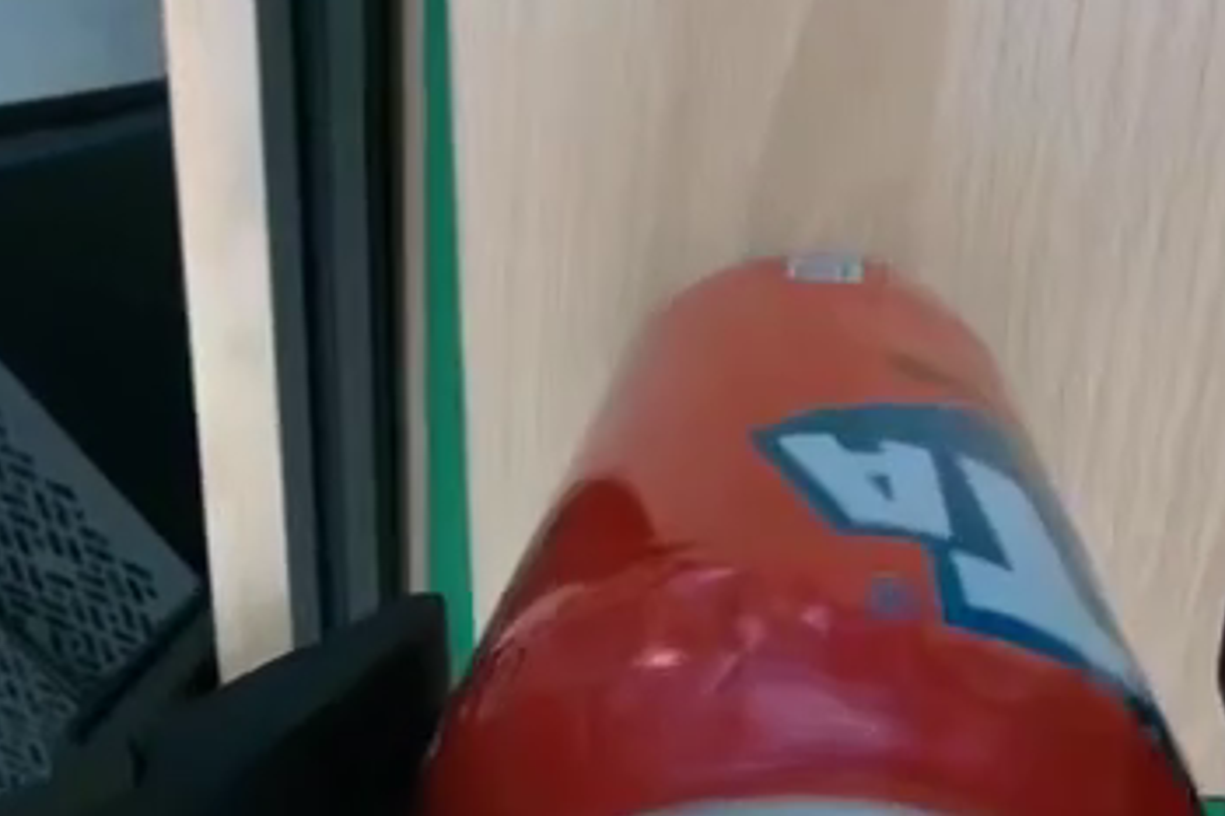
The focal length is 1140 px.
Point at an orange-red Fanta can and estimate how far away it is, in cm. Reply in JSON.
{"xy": [796, 681], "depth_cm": 6.9}
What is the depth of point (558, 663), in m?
0.075
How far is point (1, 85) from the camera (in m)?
1.052
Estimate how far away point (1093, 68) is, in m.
0.143
